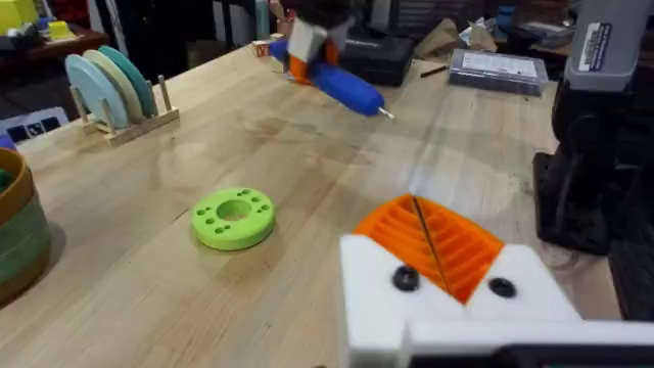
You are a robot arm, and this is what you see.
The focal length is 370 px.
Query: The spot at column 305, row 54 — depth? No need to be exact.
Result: Approximately 19 in.
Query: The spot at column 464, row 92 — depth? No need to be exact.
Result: Approximately 30 in.
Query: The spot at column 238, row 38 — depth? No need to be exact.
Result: Approximately 96 in.
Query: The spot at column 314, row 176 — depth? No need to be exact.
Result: Approximately 20 in.
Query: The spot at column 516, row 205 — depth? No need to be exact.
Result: Approximately 18 in.
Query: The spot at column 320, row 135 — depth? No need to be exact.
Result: Approximately 24 in.
